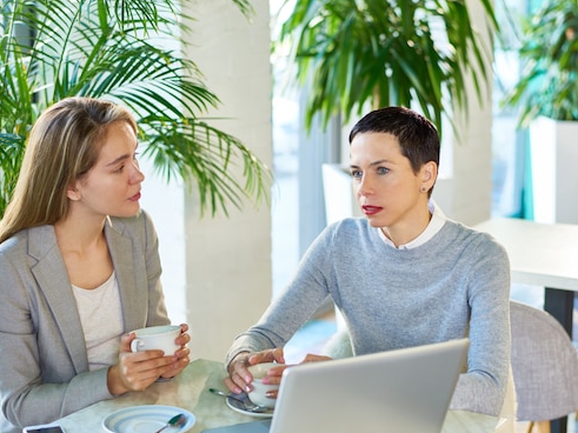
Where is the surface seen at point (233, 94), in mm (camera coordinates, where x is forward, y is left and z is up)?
(3529, 199, 439)

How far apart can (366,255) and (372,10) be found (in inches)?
81.8

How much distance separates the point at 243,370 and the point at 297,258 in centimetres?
332

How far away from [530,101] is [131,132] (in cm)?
556

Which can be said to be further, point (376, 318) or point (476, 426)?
point (376, 318)

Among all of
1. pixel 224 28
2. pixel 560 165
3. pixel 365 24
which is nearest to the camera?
pixel 224 28

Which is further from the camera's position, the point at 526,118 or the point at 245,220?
the point at 526,118

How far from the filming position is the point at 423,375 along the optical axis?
1518 mm

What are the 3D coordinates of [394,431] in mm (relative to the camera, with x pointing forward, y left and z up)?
(1569, -171, -347)

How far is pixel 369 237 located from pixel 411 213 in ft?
0.43

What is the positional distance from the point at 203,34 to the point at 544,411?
168 centimetres

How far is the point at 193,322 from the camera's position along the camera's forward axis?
3.51 m

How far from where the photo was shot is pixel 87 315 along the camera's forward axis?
2.19 meters

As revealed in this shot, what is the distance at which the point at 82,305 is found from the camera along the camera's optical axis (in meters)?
2.18

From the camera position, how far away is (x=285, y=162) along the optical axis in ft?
16.7

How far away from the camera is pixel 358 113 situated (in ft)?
13.3

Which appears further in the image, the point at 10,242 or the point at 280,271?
the point at 280,271

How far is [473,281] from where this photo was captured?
2105 millimetres

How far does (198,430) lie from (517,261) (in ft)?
5.69

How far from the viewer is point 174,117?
10.8 ft

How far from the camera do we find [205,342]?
355 centimetres

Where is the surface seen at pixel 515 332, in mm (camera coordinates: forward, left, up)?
(2664, -622, -319)

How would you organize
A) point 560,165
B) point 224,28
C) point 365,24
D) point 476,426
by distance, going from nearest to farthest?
1. point 476,426
2. point 224,28
3. point 365,24
4. point 560,165
